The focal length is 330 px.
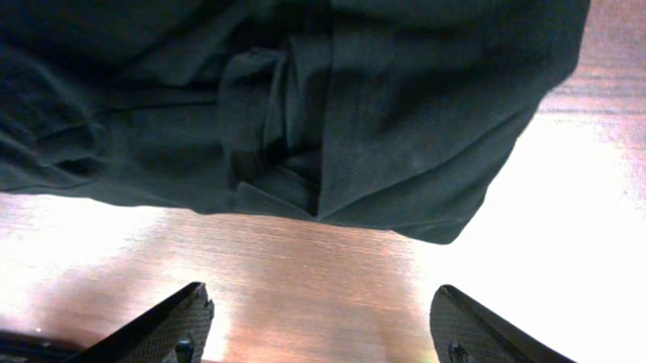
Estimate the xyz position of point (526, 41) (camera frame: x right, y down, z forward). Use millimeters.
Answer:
(90, -60, 141)

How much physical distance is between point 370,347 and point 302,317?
73mm

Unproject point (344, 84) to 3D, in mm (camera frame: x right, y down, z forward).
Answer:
(12, -47, 161)

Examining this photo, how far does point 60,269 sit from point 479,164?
0.40m

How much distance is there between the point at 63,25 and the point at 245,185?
145 mm

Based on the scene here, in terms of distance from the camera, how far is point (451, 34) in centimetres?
15.2

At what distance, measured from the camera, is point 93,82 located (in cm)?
19.4

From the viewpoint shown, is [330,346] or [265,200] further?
[330,346]

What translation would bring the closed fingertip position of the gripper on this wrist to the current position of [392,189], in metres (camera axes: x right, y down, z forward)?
(0.039, -0.030, 0.081)

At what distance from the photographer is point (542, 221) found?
224 millimetres

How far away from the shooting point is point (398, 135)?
0.16 metres

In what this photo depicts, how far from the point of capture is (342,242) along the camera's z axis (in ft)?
0.85

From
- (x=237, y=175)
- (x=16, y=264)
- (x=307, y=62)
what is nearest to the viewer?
(x=307, y=62)

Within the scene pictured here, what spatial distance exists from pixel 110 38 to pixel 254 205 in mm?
133

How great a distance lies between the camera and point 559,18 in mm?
137

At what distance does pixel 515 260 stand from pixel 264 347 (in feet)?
0.82

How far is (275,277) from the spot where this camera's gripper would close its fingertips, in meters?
0.20

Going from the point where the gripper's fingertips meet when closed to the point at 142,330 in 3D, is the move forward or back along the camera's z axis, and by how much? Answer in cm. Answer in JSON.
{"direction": "back", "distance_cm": 3.1}

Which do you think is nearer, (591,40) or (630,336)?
(591,40)

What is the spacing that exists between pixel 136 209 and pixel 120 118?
0.11m

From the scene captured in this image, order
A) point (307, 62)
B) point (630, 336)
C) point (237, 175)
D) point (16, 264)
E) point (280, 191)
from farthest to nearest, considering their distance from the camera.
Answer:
point (16, 264) → point (630, 336) → point (237, 175) → point (280, 191) → point (307, 62)

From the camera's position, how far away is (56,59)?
0.644 ft

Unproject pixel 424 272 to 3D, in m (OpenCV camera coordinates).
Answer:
(0.083, 0.074, 0.260)

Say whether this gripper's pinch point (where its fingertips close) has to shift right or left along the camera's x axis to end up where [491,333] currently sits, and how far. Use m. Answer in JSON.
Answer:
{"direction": "right", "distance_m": 0.035}

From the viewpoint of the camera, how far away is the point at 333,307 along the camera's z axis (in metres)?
0.29

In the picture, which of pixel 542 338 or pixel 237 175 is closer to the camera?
pixel 237 175

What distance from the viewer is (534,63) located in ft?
0.46
